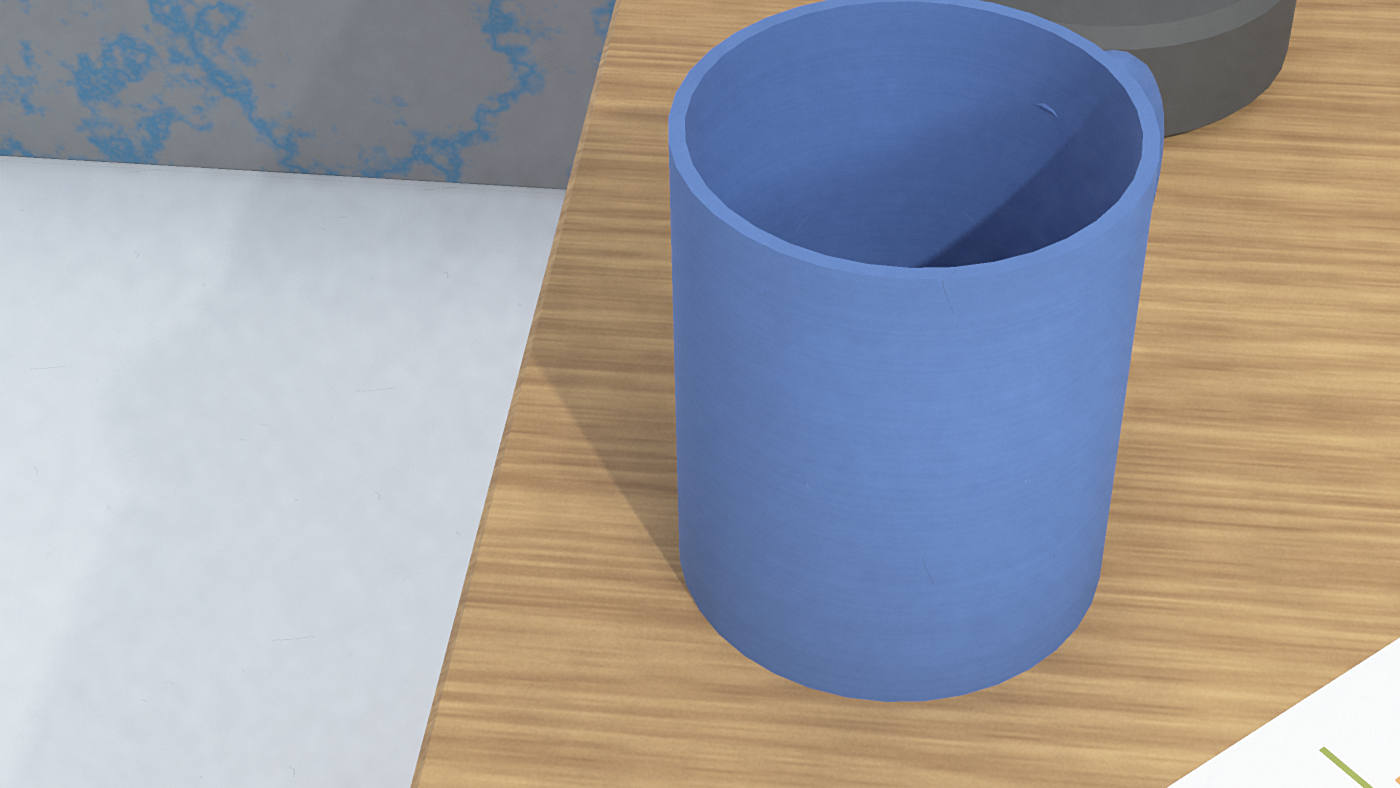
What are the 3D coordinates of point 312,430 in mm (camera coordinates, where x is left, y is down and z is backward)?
(257, 24, -1586)

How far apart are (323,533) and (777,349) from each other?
3.713 ft

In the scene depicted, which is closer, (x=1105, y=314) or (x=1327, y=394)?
(x=1105, y=314)

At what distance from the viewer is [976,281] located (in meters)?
0.395

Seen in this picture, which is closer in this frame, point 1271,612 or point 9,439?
point 1271,612

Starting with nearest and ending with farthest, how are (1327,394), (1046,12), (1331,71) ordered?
(1327,394) < (1046,12) < (1331,71)

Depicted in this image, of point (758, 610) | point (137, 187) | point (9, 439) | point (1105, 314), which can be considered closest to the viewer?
point (1105, 314)

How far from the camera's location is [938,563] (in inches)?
17.28

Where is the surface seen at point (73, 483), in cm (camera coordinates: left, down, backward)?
(40.6, 5.8, -155.1)

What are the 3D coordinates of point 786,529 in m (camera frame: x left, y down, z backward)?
(-0.016, 0.025, -0.442)

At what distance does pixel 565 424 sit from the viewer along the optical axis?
0.525 meters

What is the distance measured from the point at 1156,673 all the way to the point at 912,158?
0.371ft

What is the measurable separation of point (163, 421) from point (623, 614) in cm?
116.4

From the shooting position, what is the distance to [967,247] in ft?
1.615

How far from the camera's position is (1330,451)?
0.516 m

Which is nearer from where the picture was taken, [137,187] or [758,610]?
[758,610]

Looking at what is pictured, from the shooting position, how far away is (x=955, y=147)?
1.566 ft

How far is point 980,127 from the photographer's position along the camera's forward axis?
47.2 cm

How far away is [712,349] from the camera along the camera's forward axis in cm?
42.9

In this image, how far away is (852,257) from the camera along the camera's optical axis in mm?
498

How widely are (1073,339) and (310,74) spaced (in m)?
1.381

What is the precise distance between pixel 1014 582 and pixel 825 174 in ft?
0.303

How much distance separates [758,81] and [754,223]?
0.111ft
